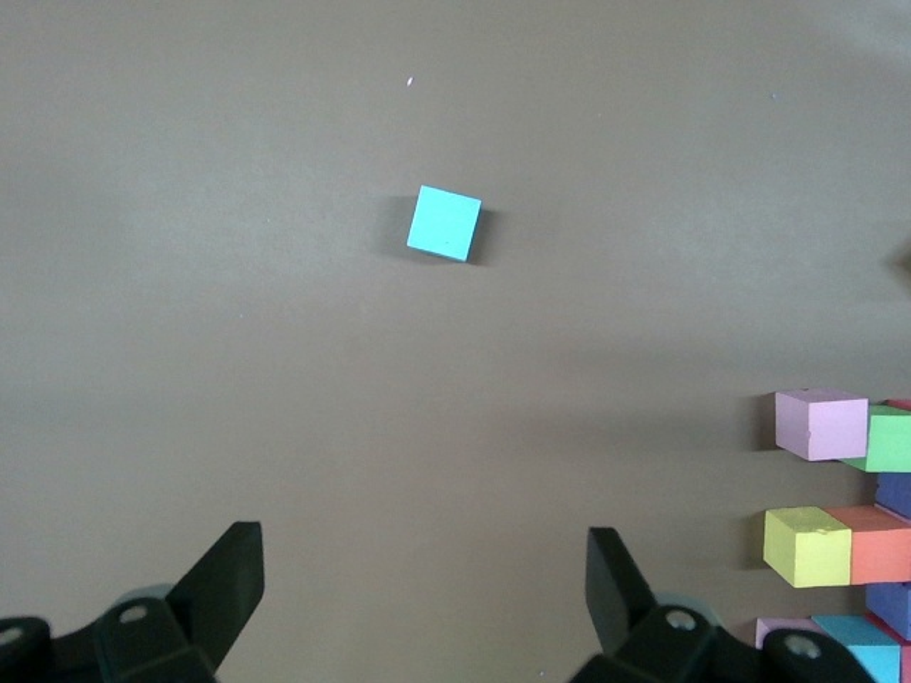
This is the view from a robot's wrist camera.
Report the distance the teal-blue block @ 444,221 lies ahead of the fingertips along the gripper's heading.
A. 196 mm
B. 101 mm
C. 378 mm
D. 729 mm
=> C. 378 mm
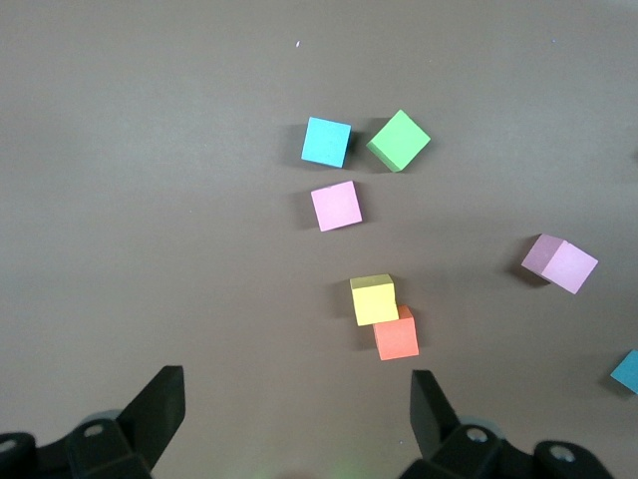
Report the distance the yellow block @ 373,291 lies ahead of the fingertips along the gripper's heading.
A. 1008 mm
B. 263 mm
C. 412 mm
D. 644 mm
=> C. 412 mm
